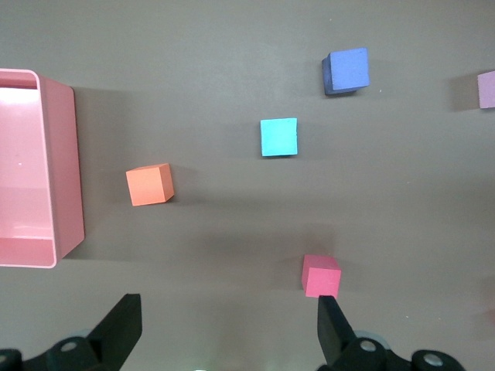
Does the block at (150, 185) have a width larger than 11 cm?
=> Nope
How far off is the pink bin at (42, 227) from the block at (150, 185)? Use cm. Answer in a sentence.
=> It's about 27.0 cm.
